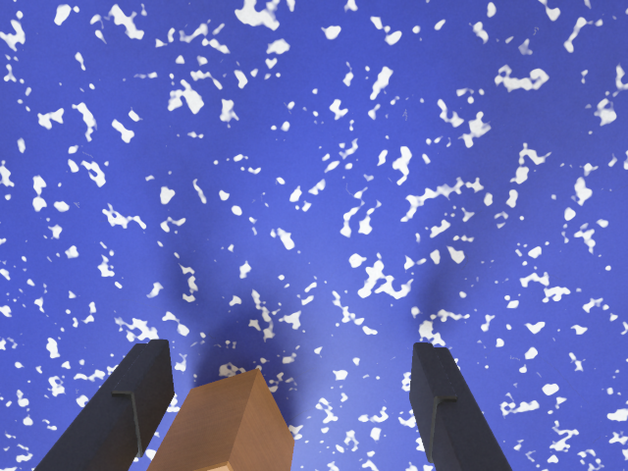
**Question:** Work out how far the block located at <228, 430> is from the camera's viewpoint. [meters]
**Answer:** Looks like 0.129 m.

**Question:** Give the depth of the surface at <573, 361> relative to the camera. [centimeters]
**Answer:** I'd say 14.9 cm.

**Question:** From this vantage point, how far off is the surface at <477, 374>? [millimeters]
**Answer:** It's about 154 mm away.

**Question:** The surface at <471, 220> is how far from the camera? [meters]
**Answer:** The camera is 0.137 m from the surface at <471, 220>.

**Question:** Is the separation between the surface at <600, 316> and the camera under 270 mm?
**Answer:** Yes

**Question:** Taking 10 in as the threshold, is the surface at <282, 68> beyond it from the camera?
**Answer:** No

